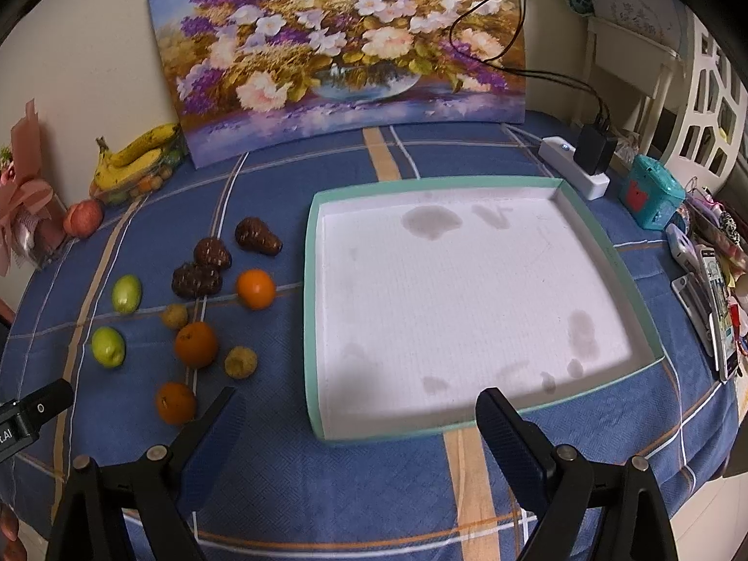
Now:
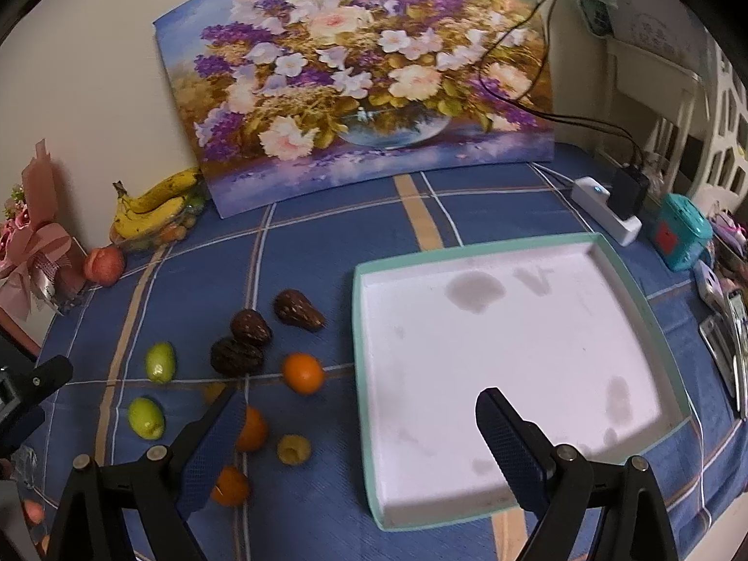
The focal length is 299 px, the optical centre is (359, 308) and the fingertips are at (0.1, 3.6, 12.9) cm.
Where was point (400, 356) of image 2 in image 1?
[352, 275]
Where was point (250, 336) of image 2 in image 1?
[211, 260]
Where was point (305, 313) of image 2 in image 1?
[263, 237]
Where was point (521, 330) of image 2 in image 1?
[477, 257]
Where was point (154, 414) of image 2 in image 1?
[115, 339]
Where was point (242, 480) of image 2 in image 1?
[188, 396]
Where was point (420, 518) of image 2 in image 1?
[365, 432]
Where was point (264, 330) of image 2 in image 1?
[224, 254]
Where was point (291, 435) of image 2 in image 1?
[239, 347]
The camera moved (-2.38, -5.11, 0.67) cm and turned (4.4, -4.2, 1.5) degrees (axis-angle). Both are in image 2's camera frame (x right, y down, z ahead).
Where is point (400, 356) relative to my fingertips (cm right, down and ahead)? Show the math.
In image 1: (352, 275)
Lens distortion: small
Corrected for the turn = (352, 275) rotated by (-4.4, 4.2, -1.5) degrees = (373, 298)
Shift in y = 298 − 356 = -58 px
Pixels from centre = 298 − 308 = -10 px
Depth = (focal length × move down − pixels from centre × move ahead) ÷ shift = (299 × (-5.11) − (-10) × 0.67) ÷ (-58) = (-1527.89 − (-6.7)) ÷ (-58) = -1521.19 ÷ (-58) = 26.2 cm
Right of the camera = (x − centre x) × depth ÷ focal length = (400 − 359) × 26.2 ÷ 299 = 3.6 cm
Down from the camera = (y − centre y) × depth ÷ focal length = (356 − 308) × 26.2 ÷ 299 = 4.2 cm
From the fingertips = (right, down, depth) − fingertips = (3.6, 4.2, 26.2) − (0.1, 3.6, 12.9) = (3.5, 0.6, 13.3) cm
Between the fingers? no
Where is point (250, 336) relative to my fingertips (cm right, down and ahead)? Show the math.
In image 1: (211, 260)
Lens distortion: too large to triangulate
Depth ≈ 27.4 cm
Right of the camera ≈ -10.5 cm
Down from the camera ≈ 2.7 cm
From the fingertips = (right, down, depth) − fingertips = (-10.5, 2.7, 27.4) − (0.1, 3.6, 12.9) = (-10.6, -0.9, 14.5) cm
Between the fingers? no
